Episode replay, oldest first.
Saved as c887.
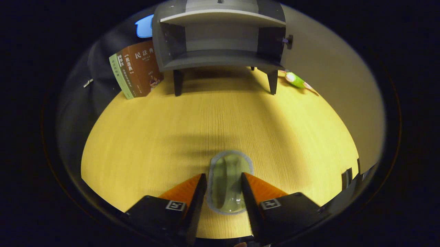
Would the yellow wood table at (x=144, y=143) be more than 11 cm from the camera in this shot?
yes
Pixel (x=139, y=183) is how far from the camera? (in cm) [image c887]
16.3 cm
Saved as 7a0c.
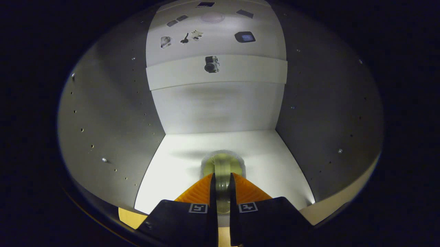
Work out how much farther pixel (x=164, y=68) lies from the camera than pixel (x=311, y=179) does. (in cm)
5.3 cm
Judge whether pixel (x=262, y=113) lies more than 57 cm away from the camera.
no
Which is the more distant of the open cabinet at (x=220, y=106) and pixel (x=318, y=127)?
the open cabinet at (x=220, y=106)
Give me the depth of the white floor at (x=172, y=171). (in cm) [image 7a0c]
19.9 cm
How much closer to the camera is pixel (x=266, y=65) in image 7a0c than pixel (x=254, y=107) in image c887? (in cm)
9.2 cm
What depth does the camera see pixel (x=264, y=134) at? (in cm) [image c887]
24.3 cm
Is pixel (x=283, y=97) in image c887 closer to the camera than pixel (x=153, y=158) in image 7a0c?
no
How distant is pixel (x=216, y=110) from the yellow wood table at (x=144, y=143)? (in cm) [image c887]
20.8 cm
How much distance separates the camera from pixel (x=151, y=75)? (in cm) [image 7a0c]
20.2 cm
